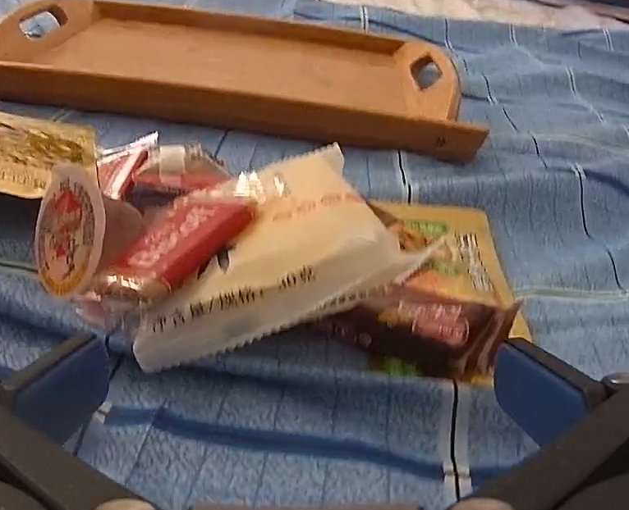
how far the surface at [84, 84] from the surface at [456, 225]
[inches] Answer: About 9.8 inches.
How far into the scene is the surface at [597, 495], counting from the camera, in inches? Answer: About 2.4 inches.
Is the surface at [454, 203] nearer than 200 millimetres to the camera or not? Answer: No.
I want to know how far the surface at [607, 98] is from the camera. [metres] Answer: About 0.586 metres.
